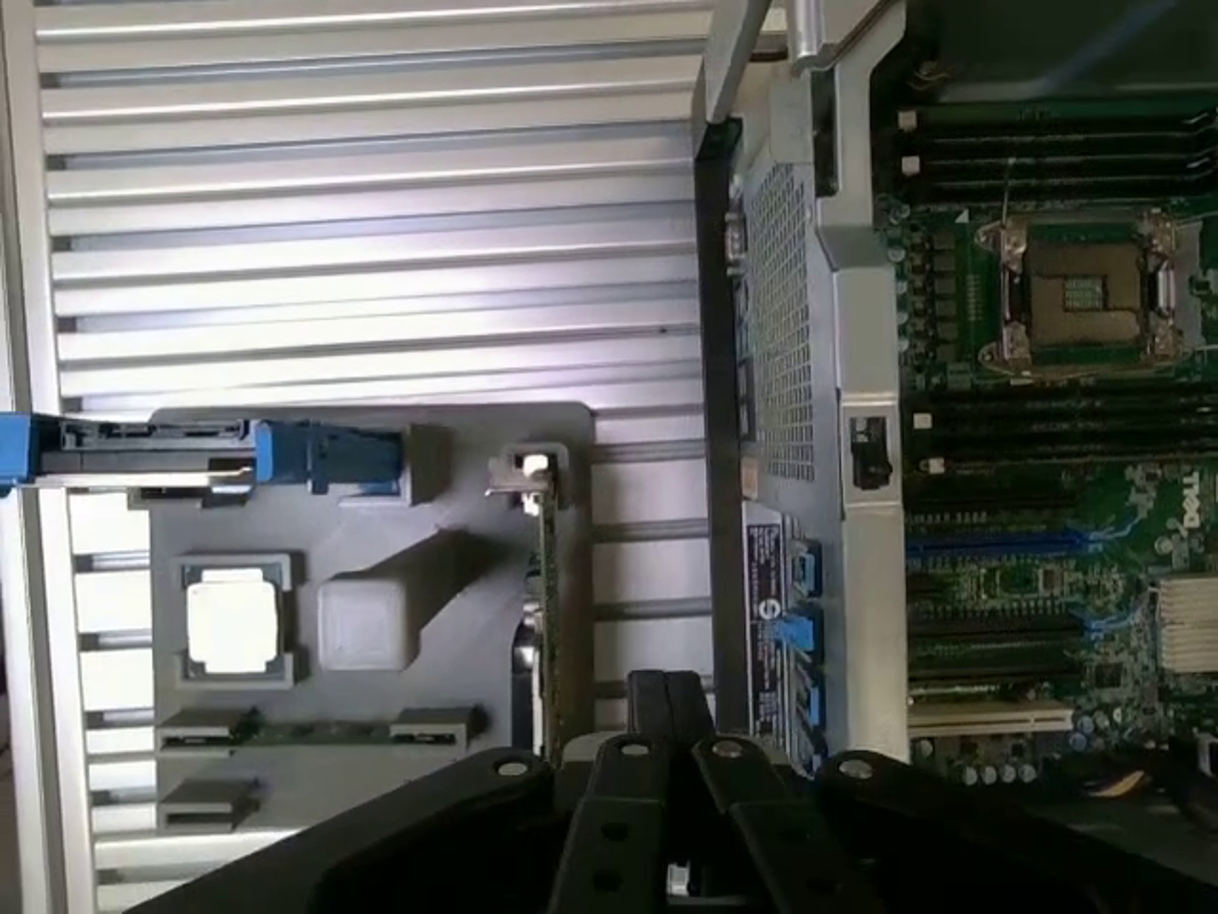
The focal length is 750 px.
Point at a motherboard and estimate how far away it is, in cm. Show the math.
Pixel: (1051, 229)
Opposite edges: (1047, 105), (1047, 775)
Size in pixels = 775 − 105 = 670 px
Real size ≈ 31.4 cm
Distance = focal length × real size ÷ size in pixels = 750 × 31.4 ÷ 670 = 35.1 cm
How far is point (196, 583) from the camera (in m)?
0.357
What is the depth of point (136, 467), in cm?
21.7
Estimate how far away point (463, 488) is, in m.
0.369
